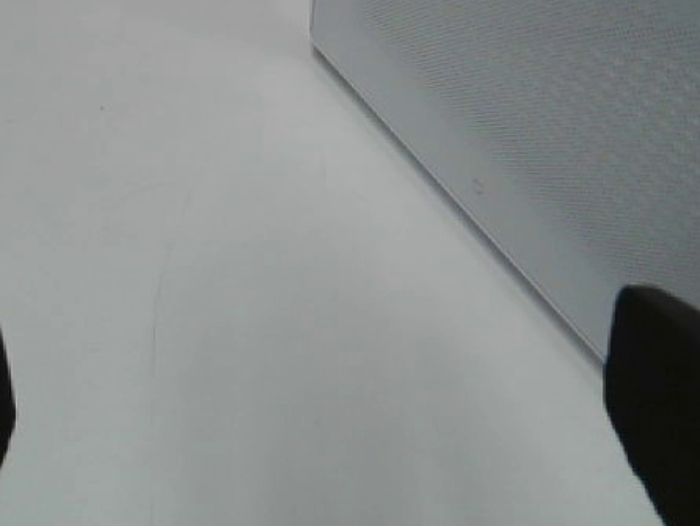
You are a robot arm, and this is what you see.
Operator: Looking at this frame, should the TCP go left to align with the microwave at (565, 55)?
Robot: no
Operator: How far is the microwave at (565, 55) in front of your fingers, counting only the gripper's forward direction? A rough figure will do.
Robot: about 23cm
